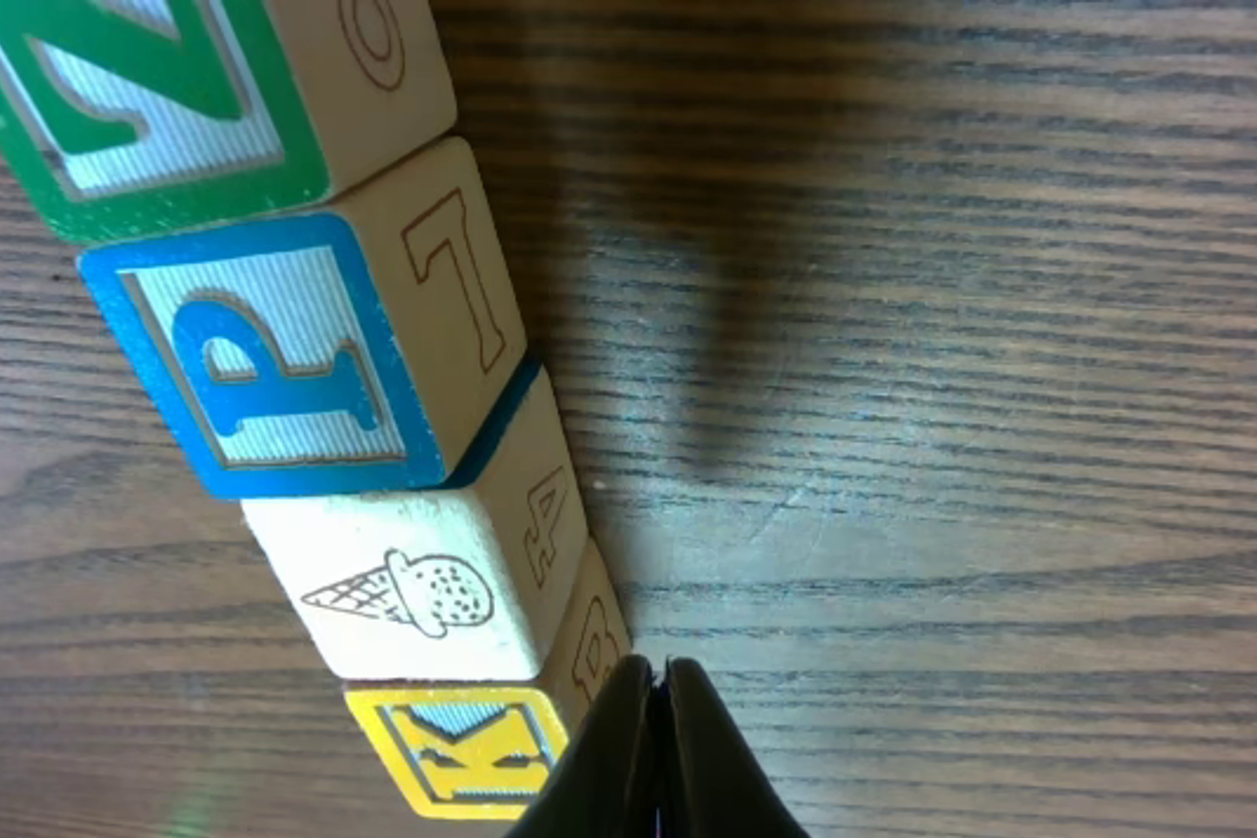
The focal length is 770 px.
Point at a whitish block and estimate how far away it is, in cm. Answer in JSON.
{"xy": [429, 575], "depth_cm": 8.8}
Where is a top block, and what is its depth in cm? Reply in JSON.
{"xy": [187, 114], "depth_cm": 6.2}
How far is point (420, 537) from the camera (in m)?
0.085
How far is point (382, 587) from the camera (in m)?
0.090
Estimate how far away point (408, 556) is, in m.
0.087
